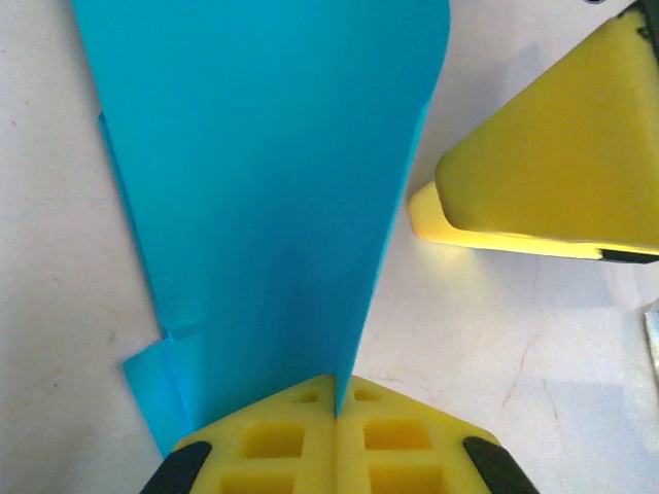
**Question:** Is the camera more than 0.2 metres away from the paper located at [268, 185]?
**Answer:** Nope

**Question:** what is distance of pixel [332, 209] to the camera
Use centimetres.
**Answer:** 11.1 centimetres

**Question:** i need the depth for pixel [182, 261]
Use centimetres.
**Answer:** 8.6 centimetres

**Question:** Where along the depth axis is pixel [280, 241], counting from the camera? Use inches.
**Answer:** 4.0 inches

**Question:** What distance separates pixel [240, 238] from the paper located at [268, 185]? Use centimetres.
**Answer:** 1.6 centimetres

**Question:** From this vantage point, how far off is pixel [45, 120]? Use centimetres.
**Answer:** 7.6 centimetres

